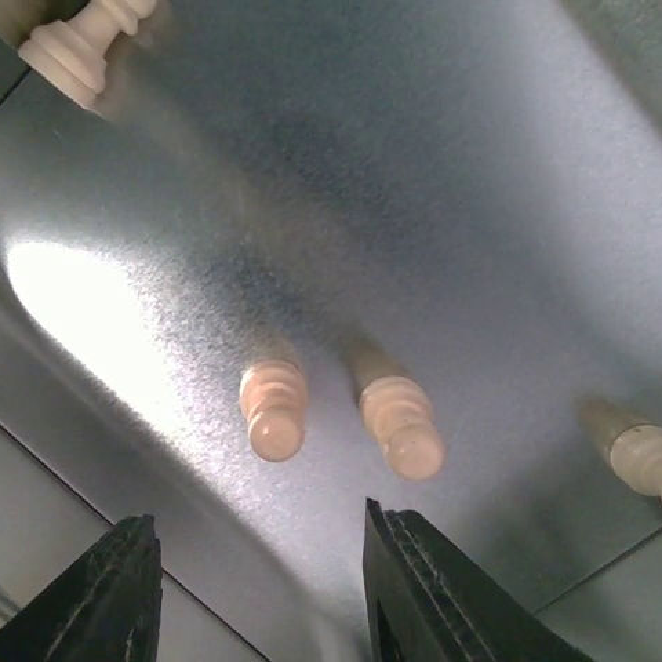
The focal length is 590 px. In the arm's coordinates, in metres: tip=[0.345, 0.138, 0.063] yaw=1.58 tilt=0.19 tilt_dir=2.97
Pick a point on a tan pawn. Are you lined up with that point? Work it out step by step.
Tan pawn: at (275, 392)
Where the gripper would land: (272, 473)
Offset right in the image ≈ 0.001 m
Offset up in the image ≈ 0.012 m
Image right, in the arm's axes = (cos(yaw), sin(yaw)) = (cos(1.58), sin(1.58)) = (-0.009, 1.000)
Image up, in the arm's axes = (-sin(yaw), cos(yaw)) = (-1.000, -0.009)
Move = offset right · image right + offset up · image up = 0.001 · (-0.009, 1.000) + 0.012 · (-1.000, -0.009) = (-0.012, 0.001) m
Target = tip + move = (0.345, 0.138) + (-0.012, 0.001) = (0.333, 0.139) m
Length of the move = √((-0.012)² + 0.001²) = 0.012 m
Lined up (within 0.02 m)? 0.012 < 0.02, so yes
